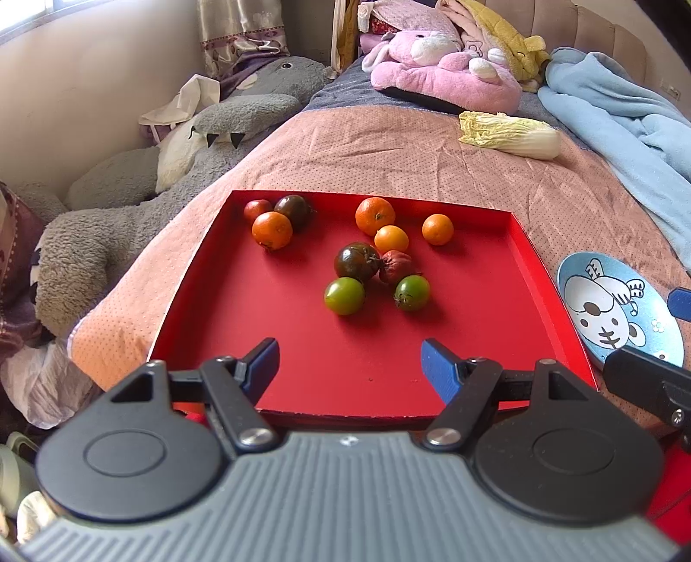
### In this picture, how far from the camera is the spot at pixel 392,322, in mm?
Approx. 264 mm.

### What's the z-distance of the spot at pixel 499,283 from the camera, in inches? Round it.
Approx. 12 in.

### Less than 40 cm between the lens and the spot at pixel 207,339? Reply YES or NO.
YES.

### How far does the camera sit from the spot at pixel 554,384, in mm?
Approx. 79 mm.

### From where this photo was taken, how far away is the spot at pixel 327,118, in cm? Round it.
Approx. 57 cm.

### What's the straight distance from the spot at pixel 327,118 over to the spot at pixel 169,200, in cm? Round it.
Approx. 47 cm.

